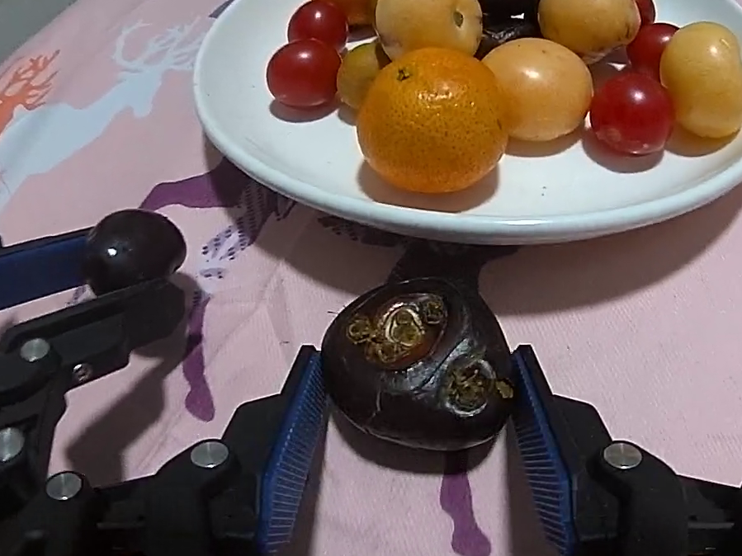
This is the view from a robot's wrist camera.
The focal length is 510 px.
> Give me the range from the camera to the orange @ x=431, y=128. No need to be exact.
~6 in
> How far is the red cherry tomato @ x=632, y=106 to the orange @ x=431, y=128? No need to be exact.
~3 in
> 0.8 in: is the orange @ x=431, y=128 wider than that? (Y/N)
Y
